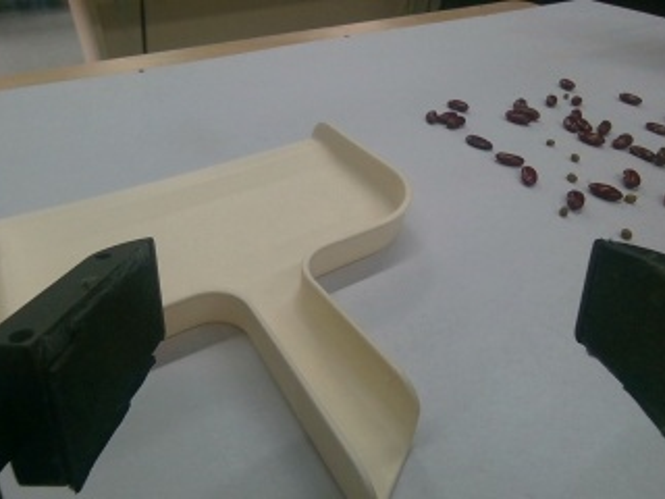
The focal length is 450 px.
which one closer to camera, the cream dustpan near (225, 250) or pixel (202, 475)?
Pixel (202, 475).
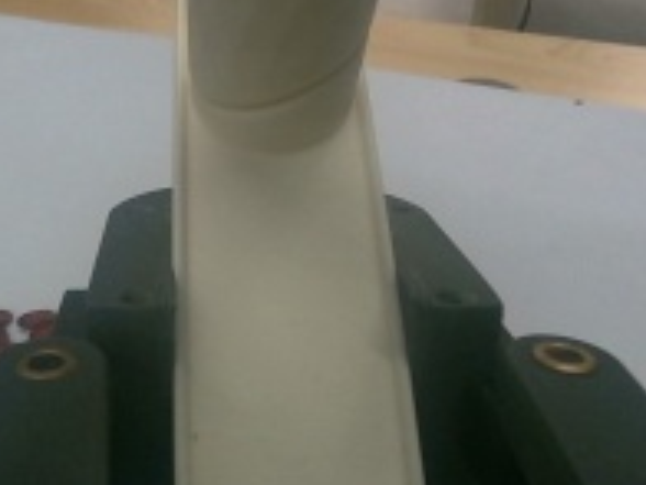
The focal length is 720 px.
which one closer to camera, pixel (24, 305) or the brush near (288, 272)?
The brush near (288, 272).
